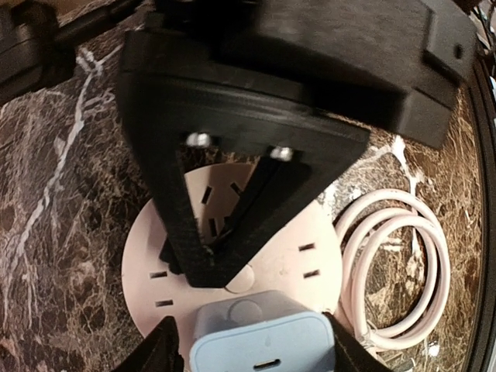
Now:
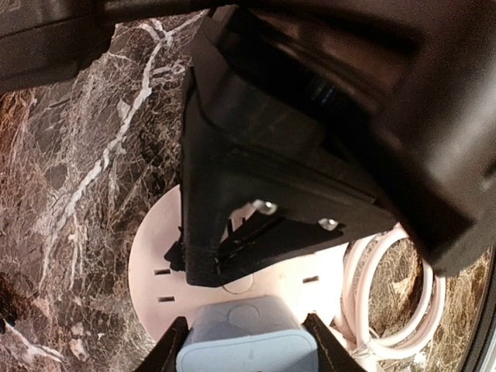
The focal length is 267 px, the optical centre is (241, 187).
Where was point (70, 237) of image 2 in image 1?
[23, 277]
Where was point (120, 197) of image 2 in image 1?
[62, 234]
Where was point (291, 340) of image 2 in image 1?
moved
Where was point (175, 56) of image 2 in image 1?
[105, 85]
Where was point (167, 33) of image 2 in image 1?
[97, 63]
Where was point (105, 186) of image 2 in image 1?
[47, 224]
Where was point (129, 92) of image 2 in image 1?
[63, 128]
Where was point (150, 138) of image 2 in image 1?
[85, 172]
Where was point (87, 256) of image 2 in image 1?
[39, 294]
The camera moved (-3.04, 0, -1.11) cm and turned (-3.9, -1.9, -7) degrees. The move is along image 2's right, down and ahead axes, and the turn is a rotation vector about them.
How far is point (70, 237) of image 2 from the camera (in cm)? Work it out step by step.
Same point in image 1: (23, 277)
Lens distortion: too large to triangulate
Depth: about 13.5 cm
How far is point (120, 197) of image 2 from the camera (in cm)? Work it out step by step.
Same point in image 1: (62, 234)
Lens distortion: too large to triangulate
Depth: about 14.2 cm
